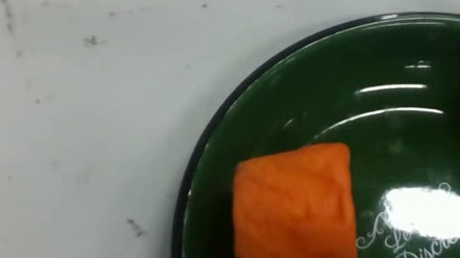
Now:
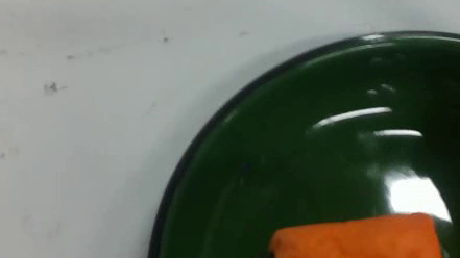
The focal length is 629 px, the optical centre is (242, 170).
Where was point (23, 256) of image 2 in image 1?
[51, 198]
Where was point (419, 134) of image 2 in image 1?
[444, 113]
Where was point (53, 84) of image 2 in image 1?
[93, 38]
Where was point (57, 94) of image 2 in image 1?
[96, 47]
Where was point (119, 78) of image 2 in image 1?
[156, 38]
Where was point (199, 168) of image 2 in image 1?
[231, 124]
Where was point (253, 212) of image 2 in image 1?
hidden
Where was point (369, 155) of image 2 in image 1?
[394, 130]
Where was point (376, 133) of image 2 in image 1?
[402, 110]
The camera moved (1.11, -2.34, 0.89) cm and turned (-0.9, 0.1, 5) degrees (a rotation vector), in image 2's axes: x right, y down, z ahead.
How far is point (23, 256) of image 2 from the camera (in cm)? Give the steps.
Match in image 1: (51, 198)
Lens distortion: small
Corrected for the turn = (51, 198) rotated by (0.9, -0.1, -5) degrees = (53, 205)
Shift in y = 205 - 256 = -51 px
Pixels from centre = 205 - 170 = 35 px
Depth = (focal length × move down - pixels from centre × move ahead) / shift = (629 × (-2.34) - 35 × 0.89) / (-51) = (-1471.86 - 31.15) / (-51) = -1503.01 / (-51) = 29.5 cm
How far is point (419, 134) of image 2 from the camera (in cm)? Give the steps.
Match in image 1: (444, 113)
Lens distortion: small
Corrected for the turn = (444, 113) rotated by (0.9, -0.1, -5) degrees = (437, 86)
Shift in y = 86 - 134 = -48 px
Pixels from centre = 86 - 170 = -84 px
Depth = (focal length × move down - pixels from centre × move ahead) / shift = (629 × (-2.34) - (-84) × 0.89) / (-48) = (-1471.86 - (-74.76)) / (-48) = -1397.1 / (-48) = 29.1 cm
